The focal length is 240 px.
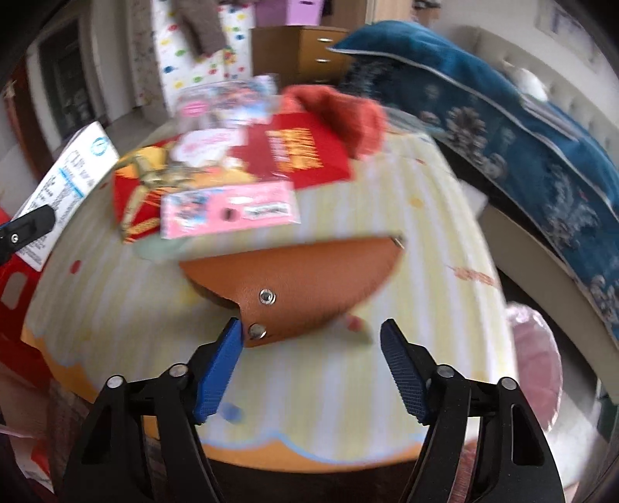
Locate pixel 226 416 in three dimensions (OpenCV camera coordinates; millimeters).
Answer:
(-43, 76, 94)

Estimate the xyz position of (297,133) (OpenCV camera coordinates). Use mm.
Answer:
(-13, -111, 184)

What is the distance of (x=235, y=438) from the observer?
89mm

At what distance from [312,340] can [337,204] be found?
10.7cm

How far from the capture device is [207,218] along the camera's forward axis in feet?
0.49

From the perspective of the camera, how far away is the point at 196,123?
147 mm

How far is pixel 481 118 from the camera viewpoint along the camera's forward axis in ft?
1.05

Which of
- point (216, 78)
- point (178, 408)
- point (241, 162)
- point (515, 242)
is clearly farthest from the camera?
point (216, 78)

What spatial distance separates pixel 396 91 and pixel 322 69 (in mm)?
1014

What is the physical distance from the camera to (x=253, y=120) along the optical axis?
0.16m

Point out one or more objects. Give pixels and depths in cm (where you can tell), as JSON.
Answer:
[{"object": "clear toy bag", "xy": [228, 101]}, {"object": "pink-lined trash bin", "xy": [538, 372]}, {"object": "striped table", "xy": [116, 302], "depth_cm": 12.2}, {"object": "orange knit hat", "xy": [341, 112], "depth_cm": 17.6}, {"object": "brown leather pouch", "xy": [302, 279], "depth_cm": 12.3}, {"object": "pink card pack", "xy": [232, 213], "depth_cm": 15.5}]

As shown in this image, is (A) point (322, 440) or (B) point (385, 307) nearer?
(A) point (322, 440)

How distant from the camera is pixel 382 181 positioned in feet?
0.67

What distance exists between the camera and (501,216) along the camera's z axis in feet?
1.43

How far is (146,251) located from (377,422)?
186 millimetres

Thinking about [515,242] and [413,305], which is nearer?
[413,305]

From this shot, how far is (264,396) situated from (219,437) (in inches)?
1.31

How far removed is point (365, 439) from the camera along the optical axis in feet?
0.30
